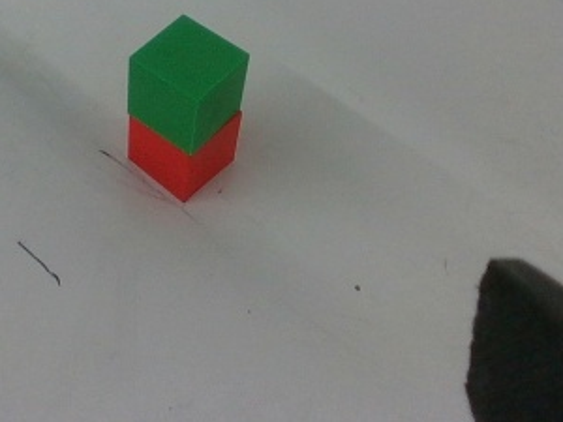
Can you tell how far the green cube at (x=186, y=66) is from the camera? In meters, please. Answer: 0.471
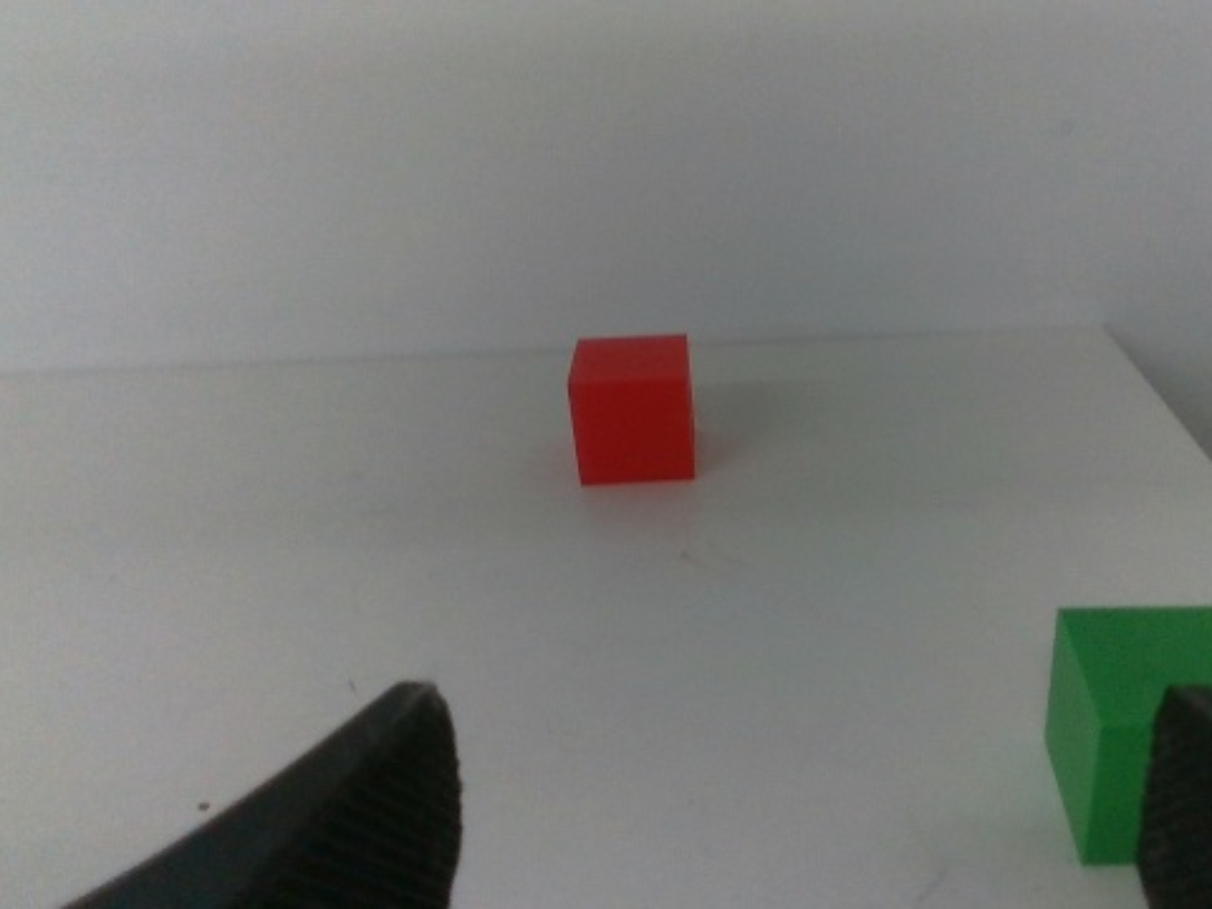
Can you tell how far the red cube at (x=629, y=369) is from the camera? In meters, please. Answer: 0.497
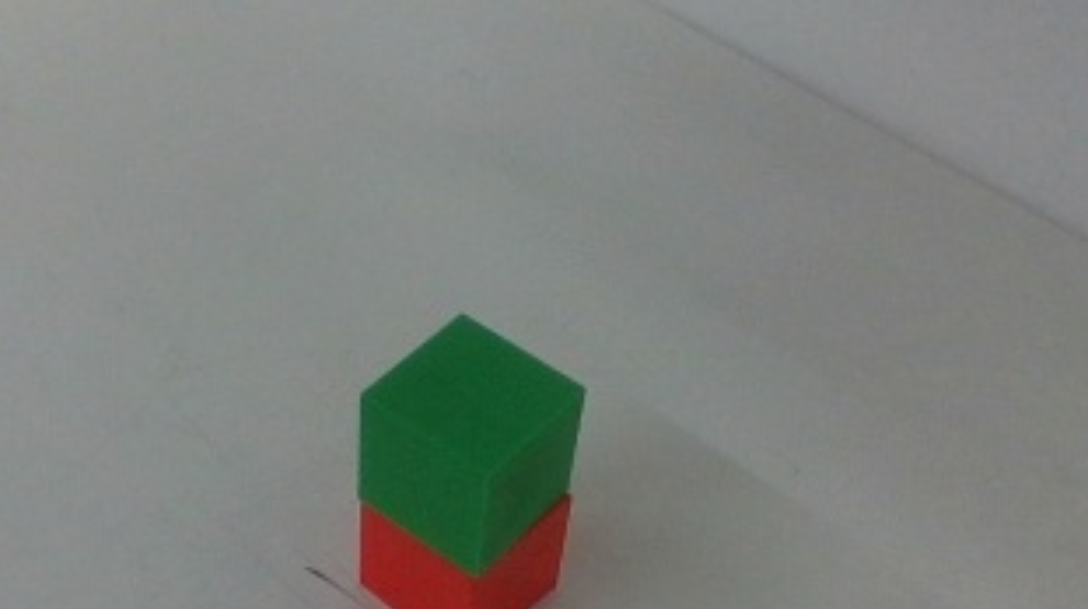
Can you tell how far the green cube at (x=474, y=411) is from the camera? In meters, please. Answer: 0.471
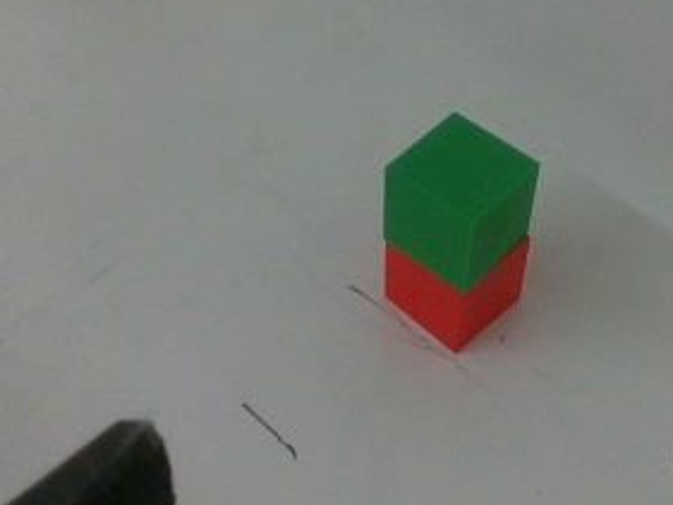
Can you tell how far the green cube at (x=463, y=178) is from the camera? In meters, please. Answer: 0.471
